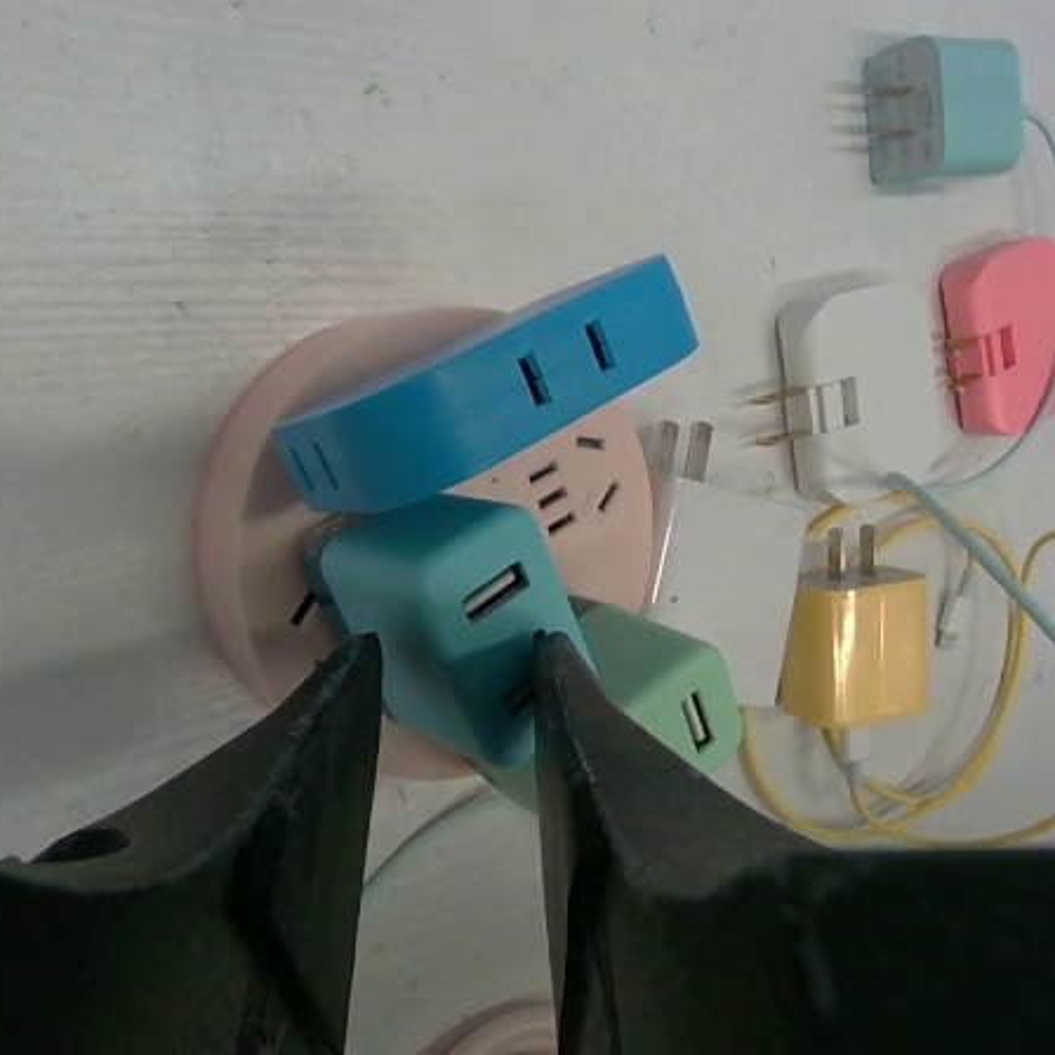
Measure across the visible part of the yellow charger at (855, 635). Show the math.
Physical size ≈ 6.5 cm
Opposite edges: (850, 729), (862, 525)
Size in the image = √((862 - 850)² + (729 - 525)²) = 204 px
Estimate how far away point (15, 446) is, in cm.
17.0
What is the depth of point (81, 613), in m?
0.178
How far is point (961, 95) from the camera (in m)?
0.272
